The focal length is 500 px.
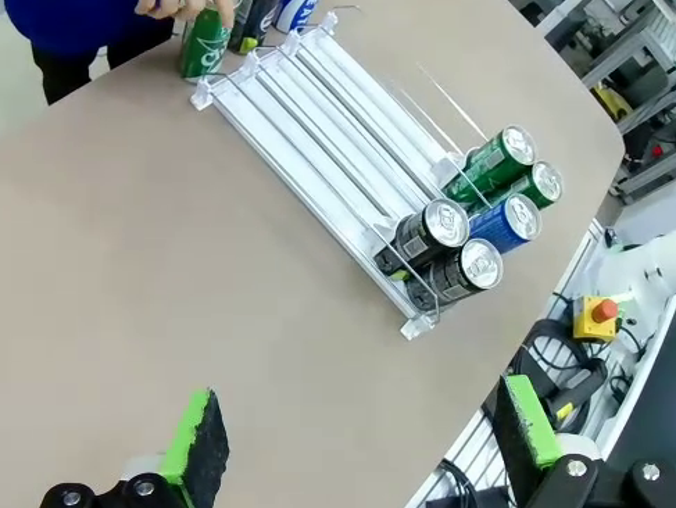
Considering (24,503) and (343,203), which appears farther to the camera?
(343,203)

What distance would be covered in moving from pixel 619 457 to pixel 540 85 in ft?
2.289

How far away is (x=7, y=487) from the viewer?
359mm

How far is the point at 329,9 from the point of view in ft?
2.270

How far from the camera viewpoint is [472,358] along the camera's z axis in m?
0.598

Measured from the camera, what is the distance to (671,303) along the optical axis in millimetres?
957

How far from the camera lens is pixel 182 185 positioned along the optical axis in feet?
1.712

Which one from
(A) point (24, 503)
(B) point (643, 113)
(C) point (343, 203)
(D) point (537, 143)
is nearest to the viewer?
(A) point (24, 503)

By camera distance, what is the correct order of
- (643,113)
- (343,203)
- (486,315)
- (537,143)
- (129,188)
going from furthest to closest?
(643,113)
(537,143)
(486,315)
(343,203)
(129,188)

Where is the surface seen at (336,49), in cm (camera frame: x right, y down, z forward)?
(-0.1, -28.4, 66.0)

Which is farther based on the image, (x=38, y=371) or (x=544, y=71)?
(x=544, y=71)

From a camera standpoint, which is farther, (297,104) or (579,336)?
(579,336)

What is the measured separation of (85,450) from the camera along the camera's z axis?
403mm

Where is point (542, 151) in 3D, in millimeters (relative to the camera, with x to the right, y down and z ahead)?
(340, -169, 779)

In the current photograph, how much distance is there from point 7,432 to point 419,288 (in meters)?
0.449

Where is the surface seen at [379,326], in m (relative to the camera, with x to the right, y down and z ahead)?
(0.047, 0.082, 0.562)

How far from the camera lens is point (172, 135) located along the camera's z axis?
21.06 inches

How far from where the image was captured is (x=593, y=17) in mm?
2711

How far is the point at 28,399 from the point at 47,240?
15.8cm

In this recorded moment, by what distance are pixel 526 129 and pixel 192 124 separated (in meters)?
0.540

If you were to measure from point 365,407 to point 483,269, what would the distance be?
7.58 inches

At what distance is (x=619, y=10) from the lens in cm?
282.8

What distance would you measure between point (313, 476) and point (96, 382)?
235 mm
